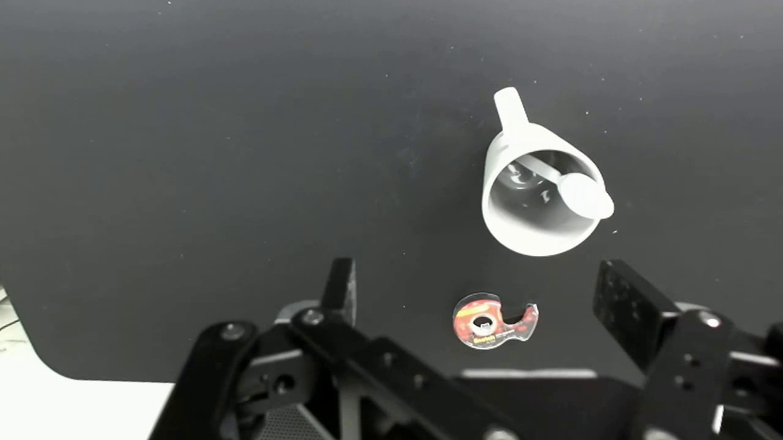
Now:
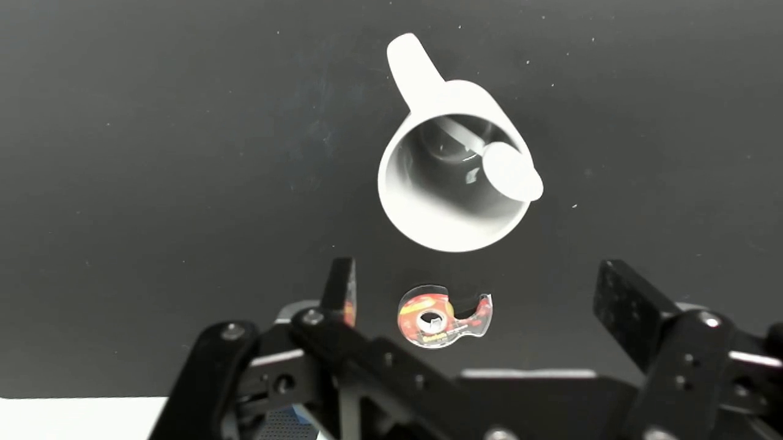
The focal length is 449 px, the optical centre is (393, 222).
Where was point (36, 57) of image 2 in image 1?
[182, 81]
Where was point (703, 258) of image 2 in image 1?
[724, 284]
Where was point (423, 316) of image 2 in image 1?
[476, 320]
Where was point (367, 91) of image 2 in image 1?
[453, 127]
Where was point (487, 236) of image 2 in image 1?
[560, 246]
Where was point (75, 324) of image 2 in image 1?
[162, 309]
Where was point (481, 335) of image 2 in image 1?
[525, 339]
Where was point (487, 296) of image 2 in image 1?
[532, 305]
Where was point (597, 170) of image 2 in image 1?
[638, 203]
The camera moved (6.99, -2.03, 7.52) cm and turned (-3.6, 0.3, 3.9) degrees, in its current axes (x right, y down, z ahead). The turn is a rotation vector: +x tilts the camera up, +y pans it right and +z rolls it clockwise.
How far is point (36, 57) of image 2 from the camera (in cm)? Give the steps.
In image 1: (182, 81)
Lens distortion: small
Corrected for the turn = (182, 81) rotated by (3.6, -0.3, -3.9) degrees = (164, 64)
Parallax in x = 164 - 36 = 128 px
Pixels from centre = 164 - 393 = -229 px
Depth = (focal length * move right - pixels from centre * move ahead) / parallax = (449 * 6.99 - (-229) * 7.52) / 128 = (3138.51 - (-1722.08)) / 128 = 4860.59 / 128 = 38.0 cm
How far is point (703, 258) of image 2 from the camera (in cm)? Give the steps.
In image 1: (724, 284)
Lens distortion: small
Corrected for the turn = (724, 284) rotated by (3.6, -0.3, -3.9) degrees = (721, 233)
Parallax in y = 233 - 258 = -25 px
Pixels from centre = 233 - 222 = 11 px
Depth = (focal length * move down - pixels from centre * move ahead) / parallax = (449 * (-2.03) - 11 * 7.52) / (-25) = (-911.47 - 82.72) / (-25) = -994.19 / (-25) = 39.8 cm
